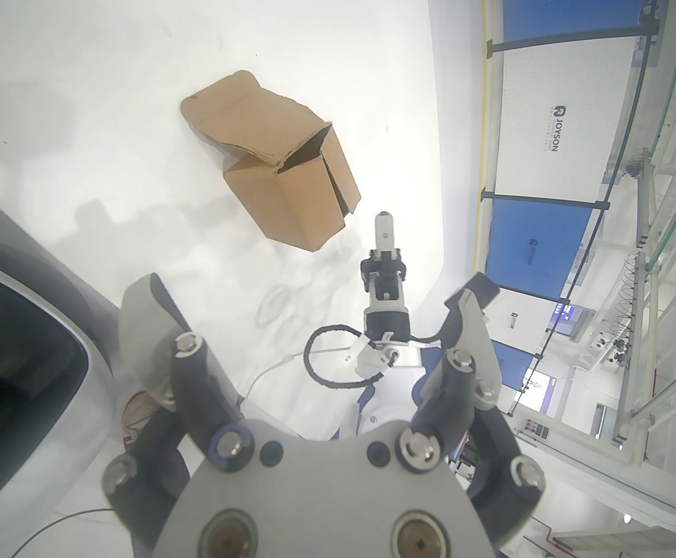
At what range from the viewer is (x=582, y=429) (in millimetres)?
4683

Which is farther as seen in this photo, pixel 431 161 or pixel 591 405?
pixel 591 405

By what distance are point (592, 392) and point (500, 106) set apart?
19.610 ft

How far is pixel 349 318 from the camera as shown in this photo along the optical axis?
18.34 inches

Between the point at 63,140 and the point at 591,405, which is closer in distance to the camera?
the point at 63,140

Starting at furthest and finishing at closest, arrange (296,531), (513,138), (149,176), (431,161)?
(513,138), (431,161), (149,176), (296,531)

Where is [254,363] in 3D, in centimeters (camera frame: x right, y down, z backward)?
(-9.7, 11.0, -32.8)

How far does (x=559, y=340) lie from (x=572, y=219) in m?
3.954

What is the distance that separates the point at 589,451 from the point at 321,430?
22.898 feet

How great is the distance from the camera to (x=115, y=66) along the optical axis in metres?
0.159

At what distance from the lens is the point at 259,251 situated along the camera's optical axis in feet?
0.942

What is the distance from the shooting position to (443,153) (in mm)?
2131

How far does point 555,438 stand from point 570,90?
6170mm

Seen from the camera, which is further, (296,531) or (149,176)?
(149,176)

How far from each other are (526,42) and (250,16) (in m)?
3.121

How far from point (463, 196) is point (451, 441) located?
320.1 cm

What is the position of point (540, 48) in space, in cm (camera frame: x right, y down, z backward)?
(182.2, -198.3, -193.0)

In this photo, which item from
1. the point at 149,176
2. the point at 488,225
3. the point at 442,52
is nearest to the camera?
the point at 149,176

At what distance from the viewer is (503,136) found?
8.516 feet

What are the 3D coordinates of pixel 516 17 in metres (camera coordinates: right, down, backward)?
(1.628, -2.265, -1.919)

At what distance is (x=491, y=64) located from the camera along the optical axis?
228.2 centimetres

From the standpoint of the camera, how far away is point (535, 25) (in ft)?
6.088

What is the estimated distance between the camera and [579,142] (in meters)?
2.168
